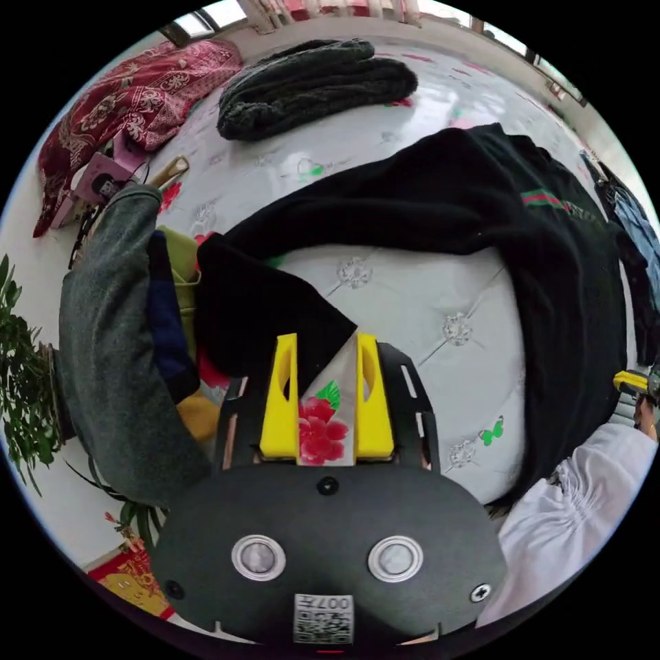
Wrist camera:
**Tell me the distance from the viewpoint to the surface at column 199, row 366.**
28.8 centimeters

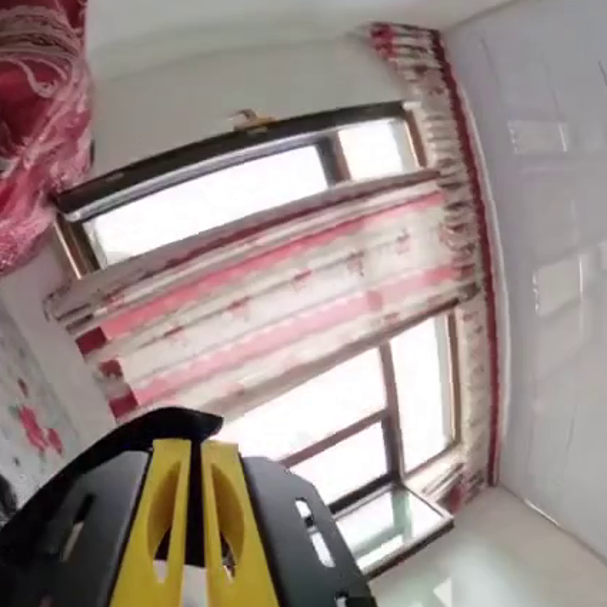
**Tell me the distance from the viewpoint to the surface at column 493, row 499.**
428.4 centimeters

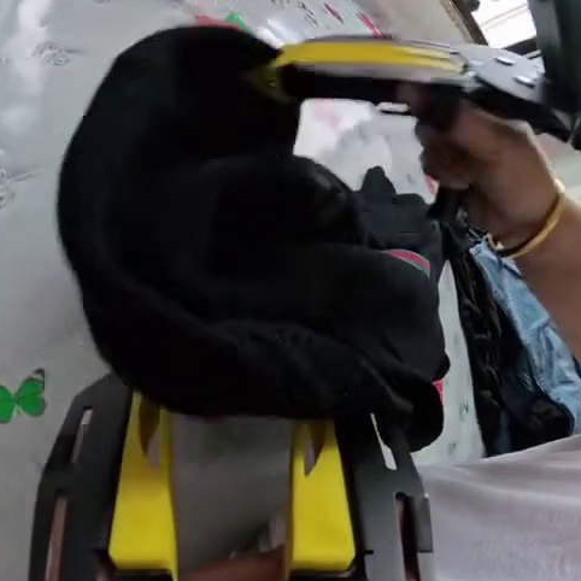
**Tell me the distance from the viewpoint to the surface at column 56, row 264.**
26.7 centimeters

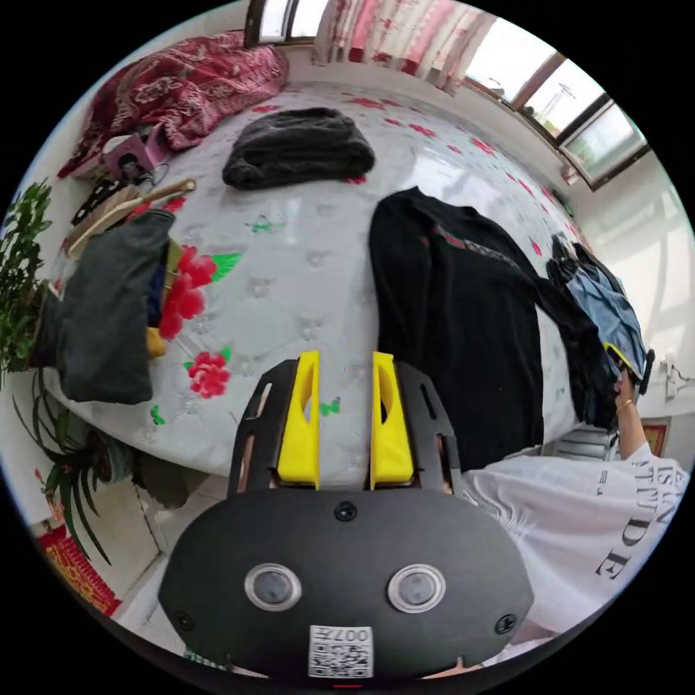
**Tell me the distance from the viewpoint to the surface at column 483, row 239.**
67.3 centimeters

